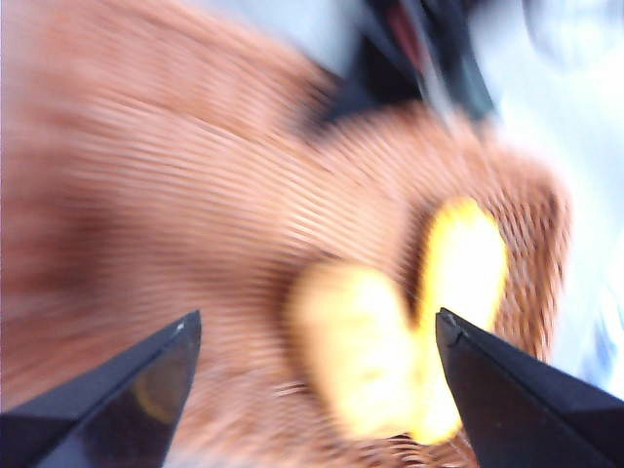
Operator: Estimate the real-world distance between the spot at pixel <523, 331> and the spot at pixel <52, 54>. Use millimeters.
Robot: 298 mm
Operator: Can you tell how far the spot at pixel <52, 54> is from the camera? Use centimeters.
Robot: 18 cm
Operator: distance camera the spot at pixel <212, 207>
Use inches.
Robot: 9 in
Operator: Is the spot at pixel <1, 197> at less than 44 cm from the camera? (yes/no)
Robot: Yes
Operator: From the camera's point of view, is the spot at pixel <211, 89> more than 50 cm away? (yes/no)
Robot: No
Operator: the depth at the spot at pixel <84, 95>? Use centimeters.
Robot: 19 cm
